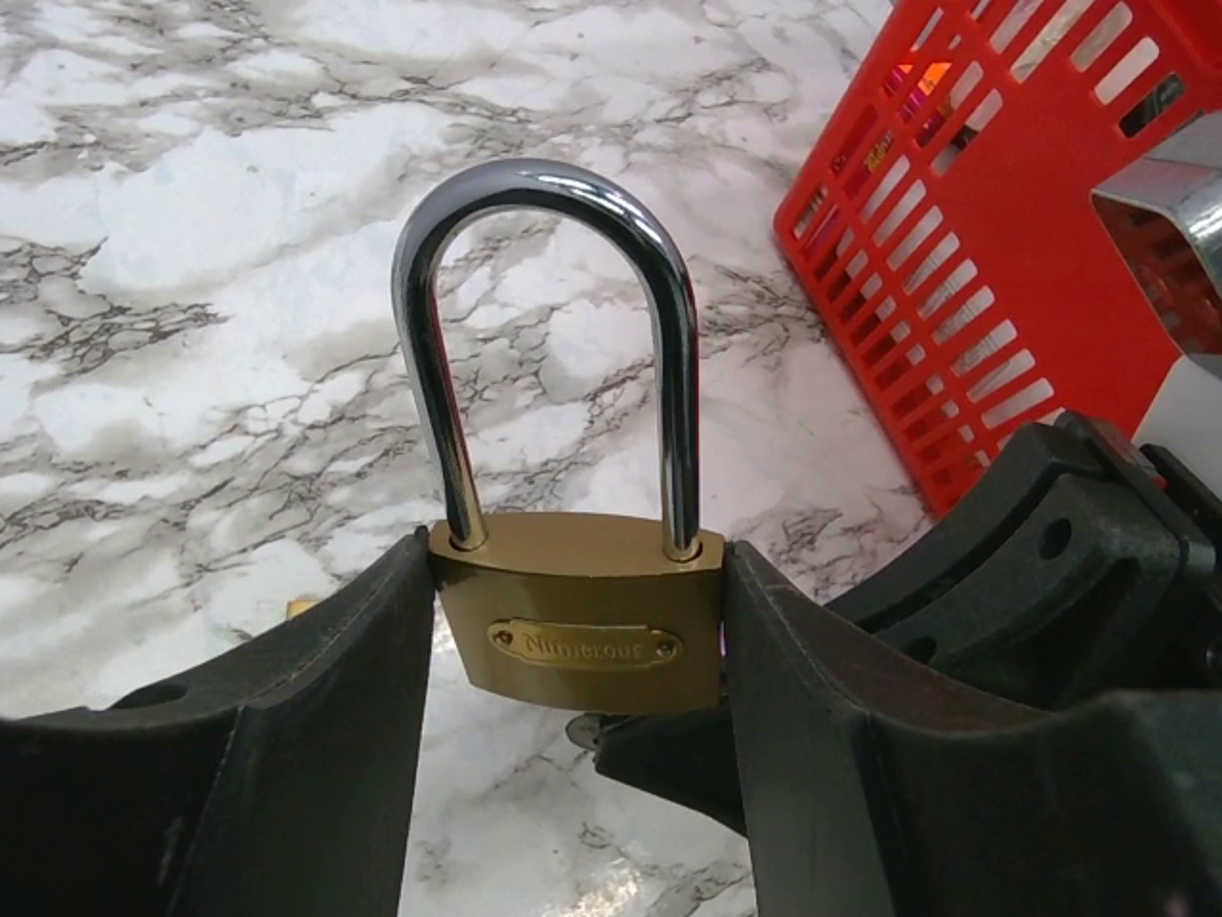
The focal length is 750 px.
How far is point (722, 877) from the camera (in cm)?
30.3
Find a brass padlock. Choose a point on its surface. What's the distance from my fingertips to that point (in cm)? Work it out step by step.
Where the fingertips would meet: at (584, 562), depth ≈ 14.9 cm
Brass padlock: at (575, 610), depth ≈ 13.7 cm
Forward = object depth − fingertip depth = 13.7 − 14.9 = -1.2 cm
Right of the fingertips ≈ -0.1 cm
Down from the fingertips ≈ 0.7 cm
Total distance = √(forward² + right² + down²) = √((-1.2)² + (-0.1)² + 0.7²) = 1.4 cm
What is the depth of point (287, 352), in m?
0.320
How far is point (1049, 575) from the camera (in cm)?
12.2
